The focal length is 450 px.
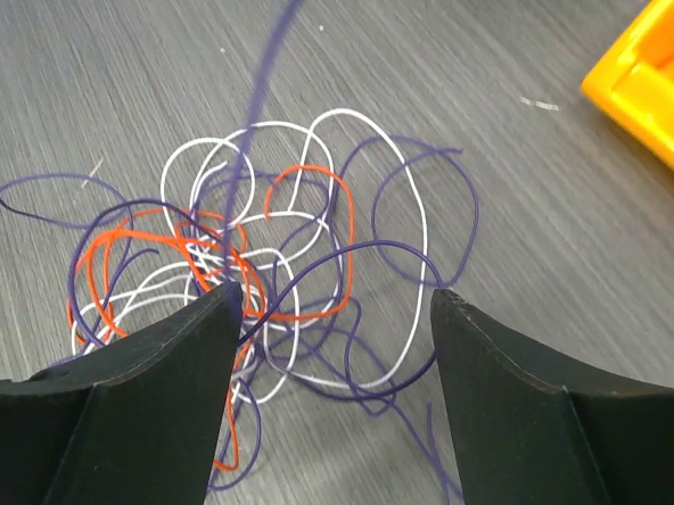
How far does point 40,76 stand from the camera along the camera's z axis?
13.06 inches

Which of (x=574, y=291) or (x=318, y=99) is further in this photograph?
(x=318, y=99)

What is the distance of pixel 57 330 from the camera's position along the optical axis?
26.0cm

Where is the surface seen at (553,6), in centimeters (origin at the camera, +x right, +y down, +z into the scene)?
(14.8, -16.8, 29.7)

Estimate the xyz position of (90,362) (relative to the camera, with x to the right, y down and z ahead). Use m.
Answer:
(-0.046, 0.021, 0.084)

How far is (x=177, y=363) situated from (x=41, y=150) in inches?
11.38

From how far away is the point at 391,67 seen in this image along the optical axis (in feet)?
0.970

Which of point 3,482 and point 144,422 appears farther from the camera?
point 144,422

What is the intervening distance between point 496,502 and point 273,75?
287mm

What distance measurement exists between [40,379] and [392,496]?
7.20 inches

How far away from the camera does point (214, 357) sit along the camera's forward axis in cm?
12.2

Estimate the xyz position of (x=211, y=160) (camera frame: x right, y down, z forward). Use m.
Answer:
(-0.081, -0.059, 0.287)

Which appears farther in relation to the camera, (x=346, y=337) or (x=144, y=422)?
(x=346, y=337)

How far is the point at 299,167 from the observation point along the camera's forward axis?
0.276 meters

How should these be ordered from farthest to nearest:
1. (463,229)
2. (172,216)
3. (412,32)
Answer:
(412,32), (172,216), (463,229)

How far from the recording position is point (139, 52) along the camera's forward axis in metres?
0.328

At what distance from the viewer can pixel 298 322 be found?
24.4 centimetres

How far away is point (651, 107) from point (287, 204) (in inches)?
7.91

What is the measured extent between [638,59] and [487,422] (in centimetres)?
22.3

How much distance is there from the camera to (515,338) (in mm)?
97

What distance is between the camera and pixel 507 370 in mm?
82

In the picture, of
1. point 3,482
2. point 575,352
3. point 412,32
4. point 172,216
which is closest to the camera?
point 3,482
